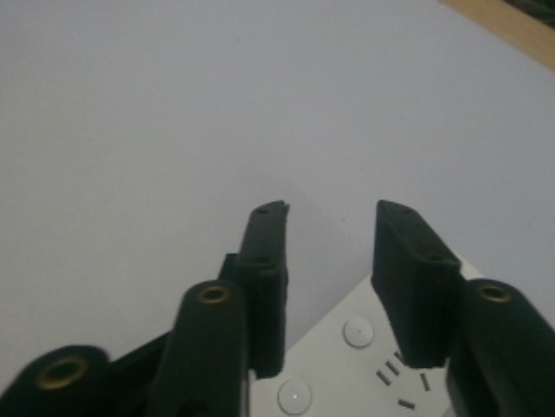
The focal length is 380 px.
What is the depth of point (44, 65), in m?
0.30
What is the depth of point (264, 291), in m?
0.07
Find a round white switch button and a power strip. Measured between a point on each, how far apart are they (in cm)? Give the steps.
Round white switch button: pixel (295, 395), depth ≈ 16.5 cm
Power strip: pixel (346, 377), depth ≈ 17.2 cm
Offset across the image ≈ 2.4 cm
Depth offset = 17.2 − 16.5 = 0.7 cm
Straight-line distance = √(offset across the image² + depth offset²) = √(2.4² + 0.7²) = 2.5 cm
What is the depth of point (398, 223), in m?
0.09
